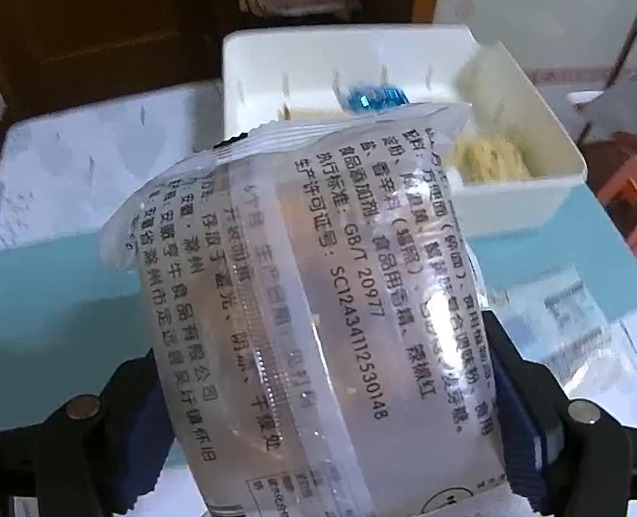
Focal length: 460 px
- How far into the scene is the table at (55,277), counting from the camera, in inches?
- Maybe 14.9 in.
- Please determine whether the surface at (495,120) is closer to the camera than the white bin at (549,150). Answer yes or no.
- no
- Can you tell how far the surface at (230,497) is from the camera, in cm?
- 8.5 cm.
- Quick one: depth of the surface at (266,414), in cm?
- Estimated at 8.4 cm.
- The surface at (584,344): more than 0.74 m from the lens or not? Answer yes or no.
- no
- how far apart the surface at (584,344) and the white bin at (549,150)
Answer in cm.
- ~19.7 cm
